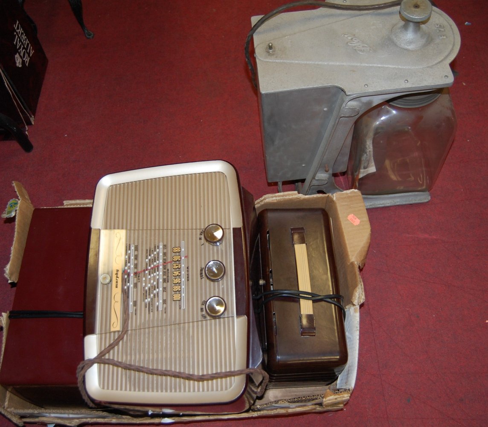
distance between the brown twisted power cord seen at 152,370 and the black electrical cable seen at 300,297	0.3 m
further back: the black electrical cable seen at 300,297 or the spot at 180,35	the spot at 180,35
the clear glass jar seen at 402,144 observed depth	1.7 m
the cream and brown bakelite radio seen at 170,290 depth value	1.3 m
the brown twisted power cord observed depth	1.3 m
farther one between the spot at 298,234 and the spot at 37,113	the spot at 37,113
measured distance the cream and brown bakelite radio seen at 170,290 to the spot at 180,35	1.2 m
